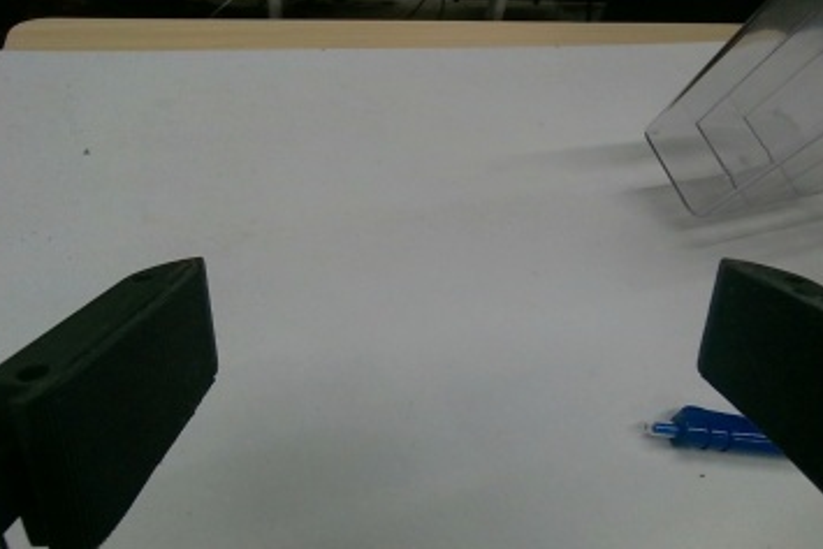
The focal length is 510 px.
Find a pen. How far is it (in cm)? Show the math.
Location: (715, 436)
Edges: (713, 448), (716, 411)
Apparent span = sqrt((716 - 713)**2 + (448 - 411)**2) = 37 px
Real span ~ 1.4 cm
Depth = focal length * real span / apparent span = 510 * 1.4 / 37 = 19.3 cm
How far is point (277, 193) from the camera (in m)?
0.250
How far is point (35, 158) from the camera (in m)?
0.241
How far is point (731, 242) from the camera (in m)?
0.281
